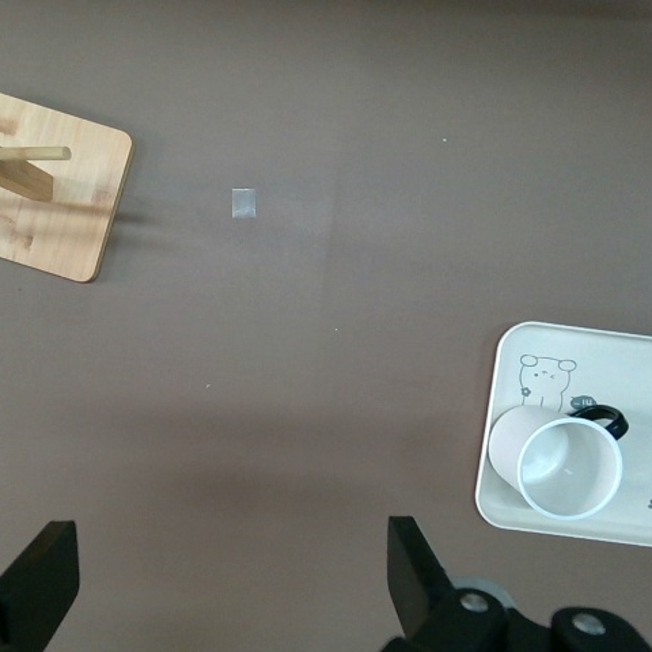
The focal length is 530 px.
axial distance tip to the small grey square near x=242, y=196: 394 millimetres.
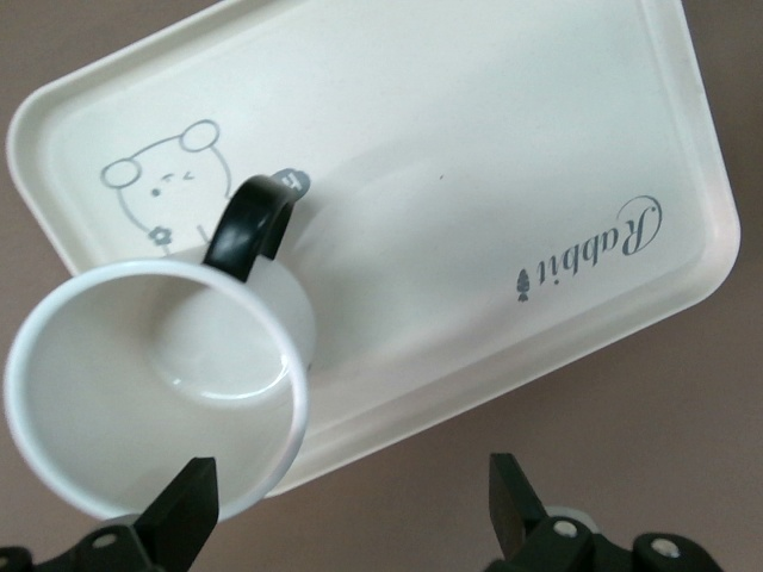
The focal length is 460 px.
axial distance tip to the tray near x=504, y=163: 74 millimetres.
